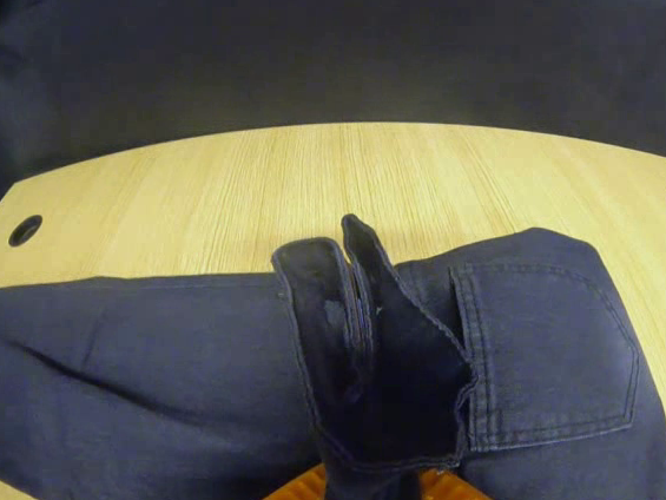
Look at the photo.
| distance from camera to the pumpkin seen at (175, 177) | Pumpkin not found. |
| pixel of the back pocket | (552, 348) |
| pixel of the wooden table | (315, 181) |
